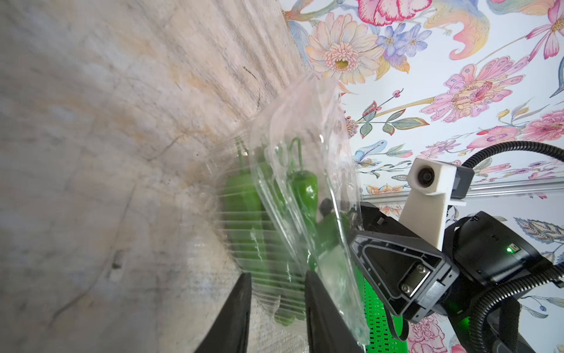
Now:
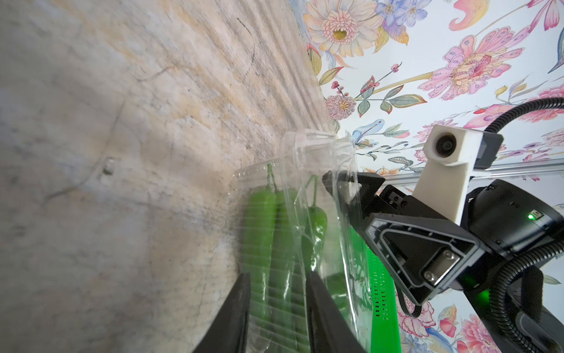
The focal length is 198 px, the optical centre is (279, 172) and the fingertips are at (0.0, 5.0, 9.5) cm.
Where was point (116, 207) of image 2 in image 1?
[124, 302]
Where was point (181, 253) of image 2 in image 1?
[189, 331]
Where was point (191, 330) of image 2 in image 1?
out of view
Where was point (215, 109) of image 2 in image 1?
[222, 166]
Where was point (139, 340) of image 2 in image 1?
out of view
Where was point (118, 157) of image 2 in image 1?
[127, 247]
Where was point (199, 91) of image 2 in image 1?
[207, 153]
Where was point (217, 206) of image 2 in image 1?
[224, 268]
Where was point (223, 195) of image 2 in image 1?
[229, 255]
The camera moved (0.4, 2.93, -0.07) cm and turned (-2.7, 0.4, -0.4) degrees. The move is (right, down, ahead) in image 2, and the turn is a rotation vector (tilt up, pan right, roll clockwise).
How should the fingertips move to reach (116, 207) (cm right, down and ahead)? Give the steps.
Match in image 1: (124, 302)
Lens distortion: small
With the camera's turn undone = (124, 302) rotated by (2.7, -0.4, 0.4) degrees = (125, 289)
Disparity in y = 289 - 207 = 82 px
Pixels from centre = 289 - 172 = 117 px
Depth = (focal length · move down - pixels from centre · move ahead) / disparity = (198 · 2.93 - 117 · (-0.07)) / 82 = (580.14 - (-8.19)) / 82 = 588.33 / 82 = 7.2 cm
Right of the camera = (x - centre x) · depth / focal length = (116 - 279) · 7.2 / 198 = -5.9 cm
Down from the camera = (y - centre y) · depth / focal length = (207 - 172) · 7.2 / 198 = 1.3 cm
Offset = (right, down, depth) - fingertips = (-5.9, 1.3, 7.2) - (0.0, 5.0, 9.5) = (-5.9, -3.7, -2.3) cm
Would the fingertips close on that exact spot? no
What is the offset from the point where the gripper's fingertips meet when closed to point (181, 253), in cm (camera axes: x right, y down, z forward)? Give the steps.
Match in image 1: (189, 331)
Lens distortion: small
With the camera's turn undone = (189, 331) rotated by (2.7, -0.4, 0.4) degrees = (190, 316)
Disparity in y = 316 - 253 = 63 px
Pixels from centre = 316 - 172 = 144 px
Depth = (focal length · move down - pixels from centre · move ahead) / disparity = (198 · 2.93 - 144 · (-0.07)) / 63 = (580.14 - (-10.08)) / 63 = 590.22 / 63 = 9.4 cm
Right of the camera ≈ -4.6 cm
Down from the camera ≈ 3.6 cm
Offset = (right, down, depth) - fingertips = (-4.6, 3.6, 9.4) - (0.0, 5.0, 9.5) = (-4.6, -1.4, -0.1) cm
Would the fingertips close on that exact spot? maybe
